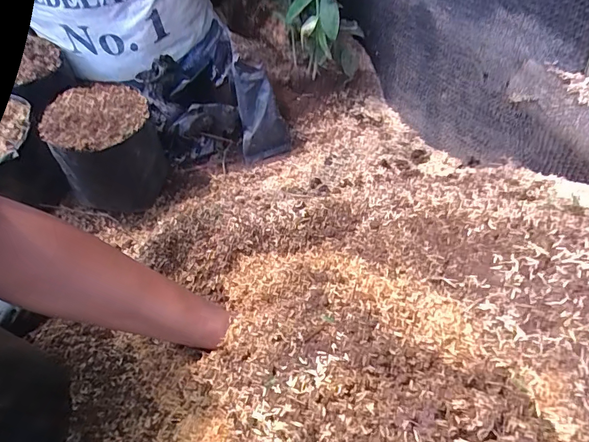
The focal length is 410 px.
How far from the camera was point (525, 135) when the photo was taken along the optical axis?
0.569 m

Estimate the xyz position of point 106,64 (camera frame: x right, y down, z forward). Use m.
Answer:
(-0.365, -0.304, 0.789)

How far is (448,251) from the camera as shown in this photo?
16.70 inches

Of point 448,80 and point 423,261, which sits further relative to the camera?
point 448,80

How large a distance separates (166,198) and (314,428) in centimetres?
53.1

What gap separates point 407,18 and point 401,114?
7.04 inches

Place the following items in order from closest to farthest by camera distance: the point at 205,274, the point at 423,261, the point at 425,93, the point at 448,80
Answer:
the point at 423,261
the point at 205,274
the point at 448,80
the point at 425,93

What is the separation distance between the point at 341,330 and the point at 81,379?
32.0 cm

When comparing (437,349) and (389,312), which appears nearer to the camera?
(437,349)

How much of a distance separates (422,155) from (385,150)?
0.076 m

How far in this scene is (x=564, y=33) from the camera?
20.55 inches

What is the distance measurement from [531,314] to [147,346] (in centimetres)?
42.6

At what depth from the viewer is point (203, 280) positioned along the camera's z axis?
1.941 ft

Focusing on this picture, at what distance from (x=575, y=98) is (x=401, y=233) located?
0.895 ft

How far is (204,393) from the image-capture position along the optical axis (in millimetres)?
403

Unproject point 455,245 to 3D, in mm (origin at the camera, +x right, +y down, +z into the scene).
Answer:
(167, 25, 424)

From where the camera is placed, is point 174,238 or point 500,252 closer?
point 500,252

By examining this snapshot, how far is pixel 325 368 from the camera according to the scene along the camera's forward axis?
13.58 inches

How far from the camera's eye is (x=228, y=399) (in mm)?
375

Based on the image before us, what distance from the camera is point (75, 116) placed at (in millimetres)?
649

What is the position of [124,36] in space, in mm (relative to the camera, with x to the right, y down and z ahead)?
(-316, -343, 756)

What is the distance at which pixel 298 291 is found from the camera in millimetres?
501

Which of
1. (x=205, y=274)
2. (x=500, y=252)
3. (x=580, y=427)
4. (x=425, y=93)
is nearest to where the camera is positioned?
(x=580, y=427)
